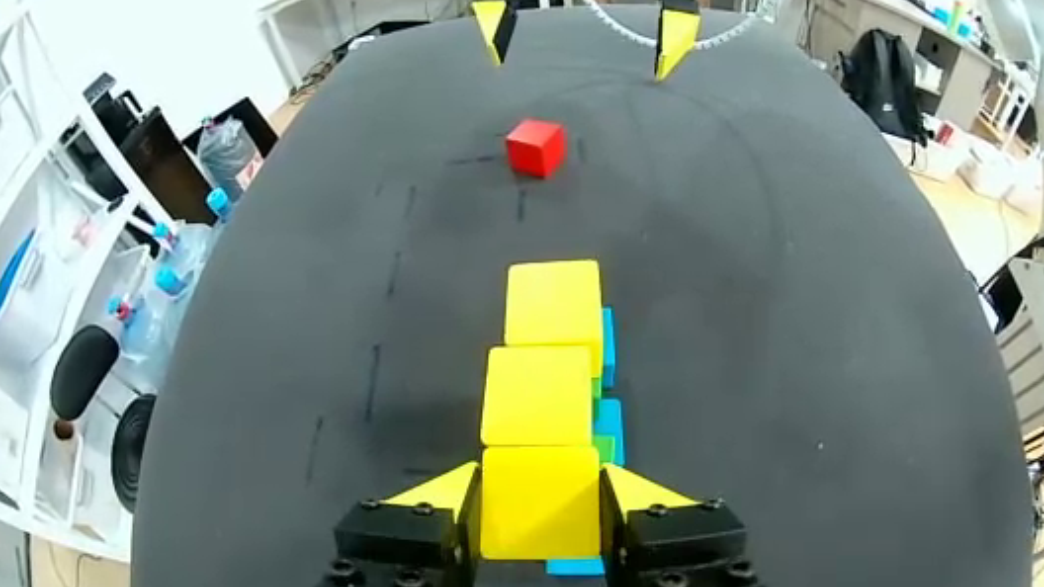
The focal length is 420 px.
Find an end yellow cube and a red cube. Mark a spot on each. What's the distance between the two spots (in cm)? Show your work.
End yellow cube: pixel (552, 297), depth ≈ 13.2 cm
Red cube: pixel (534, 145), depth ≈ 27.1 cm
Offset across the image ≈ 11.0 cm
Depth offset = 27.1 − 13.2 = 13.9 cm
Total distance = √(offset across the image² + depth offset²) = √(11.0² + 13.9²) = 17.7 cm
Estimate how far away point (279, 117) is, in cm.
203.7
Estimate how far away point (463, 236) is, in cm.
27.2
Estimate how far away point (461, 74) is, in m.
0.408
